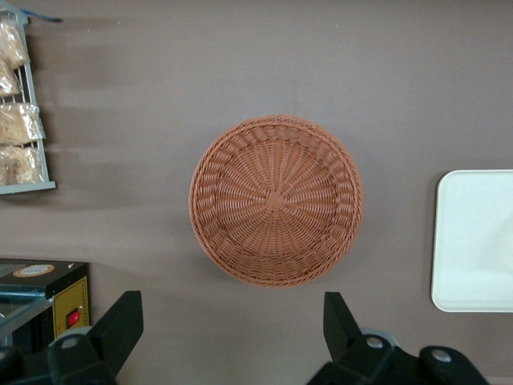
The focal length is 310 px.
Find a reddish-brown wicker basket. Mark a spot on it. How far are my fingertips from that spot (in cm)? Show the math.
Where the fingertips would meet: at (235, 296), depth ≈ 16.3 cm
Reddish-brown wicker basket: at (276, 196), depth ≈ 56.1 cm
Ahead = object depth - fingertip depth = 56.1 - 16.3 = 39.8 cm
Right of the fingertips ≈ 4.5 cm
Down from the fingertips ≈ -5.3 cm
Straight-line distance = √(ahead² + right² + down²) = √(39.8² + 4.5² + (-5.3)²) = 40.4 cm
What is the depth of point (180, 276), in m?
0.605
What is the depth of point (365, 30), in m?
0.534
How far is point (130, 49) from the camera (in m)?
0.557
